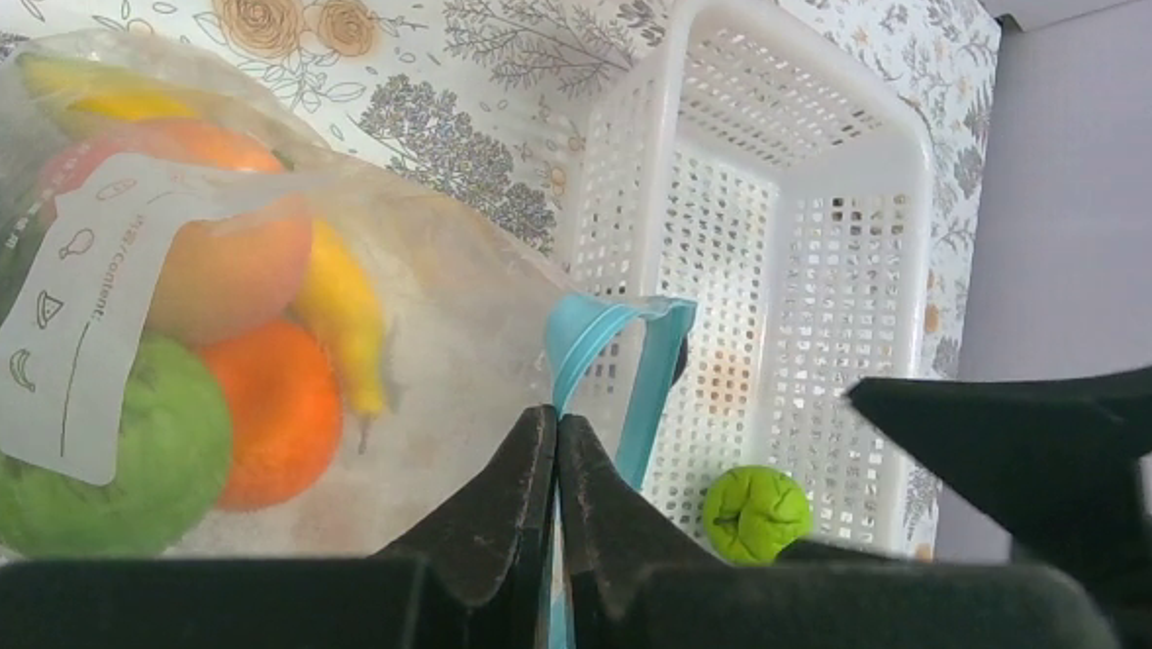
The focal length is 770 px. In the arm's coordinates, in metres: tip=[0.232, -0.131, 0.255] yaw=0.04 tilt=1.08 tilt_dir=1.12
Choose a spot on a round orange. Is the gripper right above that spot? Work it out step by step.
Round orange: at (300, 430)
Spot straight below the gripper: (194, 384)
Offset right in the image ≈ 0.018 m
Offset up in the image ≈ -0.015 m
Image right, in the arm's axes = (cos(yaw), sin(yaw)) = (cos(0.04), sin(0.04)) = (0.999, 0.040)
Image up, in the arm's axes = (-sin(yaw), cos(yaw)) = (-0.040, 0.999)
Move = offset right * image right + offset up * image up = 0.018 * (0.999, 0.040) + (-0.015) * (-0.040, 0.999) = (0.019, -0.014) m
Target = tip + move = (0.232, -0.131) + (0.019, -0.014) = (0.251, -0.145) m
Length of the move = sqrt(0.019^2 + (-0.014)^2) = 0.024 m
Lined up (within 0.02 m)? 0.024 >= 0.02, so no
